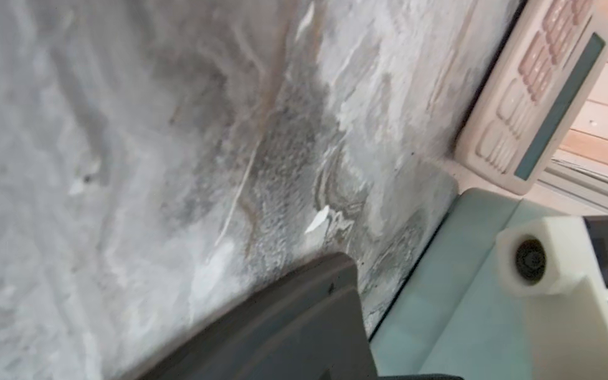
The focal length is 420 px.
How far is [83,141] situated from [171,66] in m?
0.017

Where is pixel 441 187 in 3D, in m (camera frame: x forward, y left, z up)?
(0.294, -0.090, -0.001)

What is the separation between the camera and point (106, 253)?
64mm

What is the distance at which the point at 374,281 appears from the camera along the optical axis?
24.9 cm

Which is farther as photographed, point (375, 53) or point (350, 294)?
point (350, 294)

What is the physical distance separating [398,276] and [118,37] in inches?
11.04

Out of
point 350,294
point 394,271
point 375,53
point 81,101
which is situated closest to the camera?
point 81,101

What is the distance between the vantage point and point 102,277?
0.215 ft

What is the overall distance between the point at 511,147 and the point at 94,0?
0.298m

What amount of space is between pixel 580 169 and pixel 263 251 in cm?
78.0

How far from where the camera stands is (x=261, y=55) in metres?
0.080

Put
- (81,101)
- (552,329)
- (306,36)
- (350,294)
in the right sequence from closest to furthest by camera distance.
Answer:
(81,101)
(306,36)
(350,294)
(552,329)

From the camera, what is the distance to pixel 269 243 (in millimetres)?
113

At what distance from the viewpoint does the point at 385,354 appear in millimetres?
312

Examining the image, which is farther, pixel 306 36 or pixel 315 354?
pixel 315 354

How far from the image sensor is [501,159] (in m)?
0.294

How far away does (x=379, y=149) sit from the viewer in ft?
0.514

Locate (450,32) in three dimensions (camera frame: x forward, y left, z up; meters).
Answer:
(0.167, -0.051, 0.050)

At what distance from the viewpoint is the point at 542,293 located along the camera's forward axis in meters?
0.177

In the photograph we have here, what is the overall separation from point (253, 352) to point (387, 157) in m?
0.093

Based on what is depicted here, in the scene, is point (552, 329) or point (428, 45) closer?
point (428, 45)

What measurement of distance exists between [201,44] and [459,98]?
0.182 metres

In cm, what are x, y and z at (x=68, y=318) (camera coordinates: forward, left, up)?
(6.2, 3.8, -1.9)
